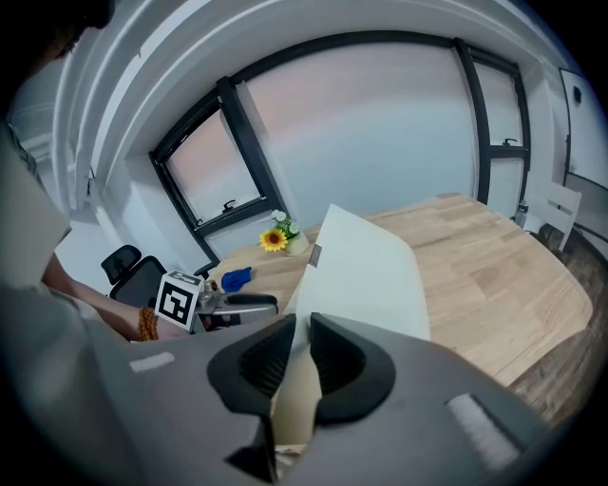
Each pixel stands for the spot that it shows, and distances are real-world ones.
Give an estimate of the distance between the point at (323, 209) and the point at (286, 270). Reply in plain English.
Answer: Best guess: 25.4 in.
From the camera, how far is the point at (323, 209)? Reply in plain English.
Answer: 40.0 in or so.
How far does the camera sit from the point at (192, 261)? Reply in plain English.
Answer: Roughly 45.7 in from the viewpoint.
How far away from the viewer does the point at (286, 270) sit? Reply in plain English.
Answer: Maybe 20.2 in.
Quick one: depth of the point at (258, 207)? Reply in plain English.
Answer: Somewhere near 39.1 in.
